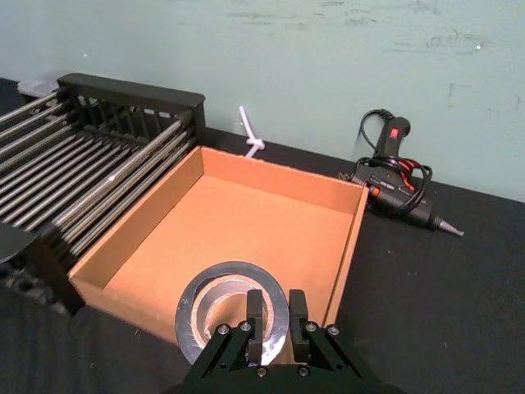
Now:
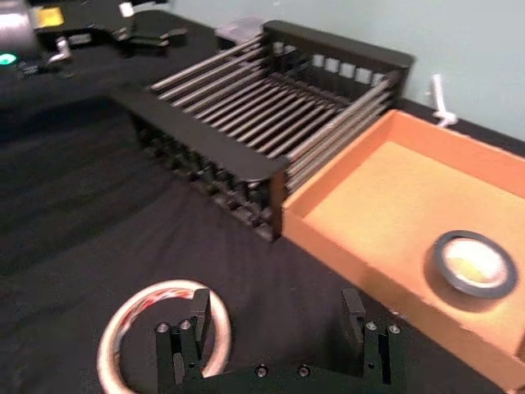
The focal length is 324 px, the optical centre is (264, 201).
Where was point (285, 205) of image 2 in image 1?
[70, 274]
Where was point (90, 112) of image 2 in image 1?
out of view
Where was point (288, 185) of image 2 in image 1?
[73, 250]
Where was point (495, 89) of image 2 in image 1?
[288, 113]
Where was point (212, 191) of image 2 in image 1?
[1, 275]
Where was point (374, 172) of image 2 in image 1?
[189, 210]
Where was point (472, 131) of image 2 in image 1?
[280, 152]
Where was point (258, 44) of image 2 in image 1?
[56, 100]
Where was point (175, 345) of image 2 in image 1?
on the gripper
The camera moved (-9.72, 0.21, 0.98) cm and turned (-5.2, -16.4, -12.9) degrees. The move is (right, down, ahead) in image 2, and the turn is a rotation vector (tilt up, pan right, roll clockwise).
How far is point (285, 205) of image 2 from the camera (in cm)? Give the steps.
In image 1: (70, 274)
Lens distortion: small
Without the rotation = (70, 274) rotated by (5.2, 16.4, 12.9) degrees = (174, 207)
Parallax in x = 174 - 285 = -111 px
Pixels from centre = 174 - 264 = -90 px
Depth = (focal length × move right - pixels from centre × move ahead) / parallax = (324 × (-9.72) - (-90) × 0.98) / (-111) = (-3149.28 - (-88.2)) / (-111) = -3061.08 / (-111) = 27.6 cm
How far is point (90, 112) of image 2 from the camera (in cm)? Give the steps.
In image 1: out of view, so can't triangulate
Depth ≈ 47.4 cm
